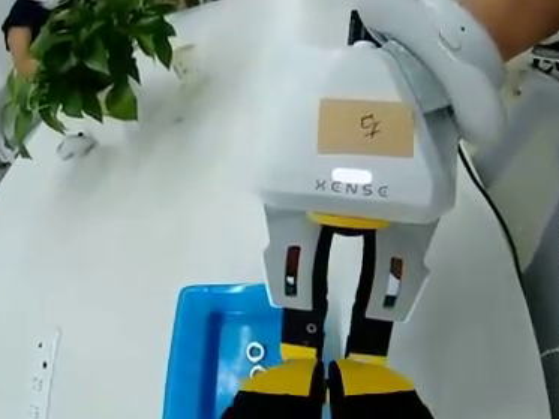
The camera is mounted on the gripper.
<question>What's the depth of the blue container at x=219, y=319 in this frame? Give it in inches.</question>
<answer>11.8 inches</answer>
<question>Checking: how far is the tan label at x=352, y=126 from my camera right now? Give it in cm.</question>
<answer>8.2 centimetres</answer>
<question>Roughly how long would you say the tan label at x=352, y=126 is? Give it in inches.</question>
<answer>1.0 inches</answer>
